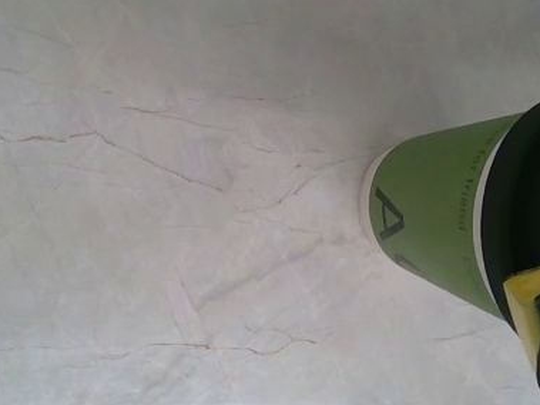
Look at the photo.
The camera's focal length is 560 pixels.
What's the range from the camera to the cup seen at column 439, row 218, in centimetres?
About 20.1 cm.
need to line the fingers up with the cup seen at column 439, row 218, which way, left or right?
Right, no doubt.
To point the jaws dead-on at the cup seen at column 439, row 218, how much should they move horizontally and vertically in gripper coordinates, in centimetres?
It's 6.4 cm right and 4.3 cm down.
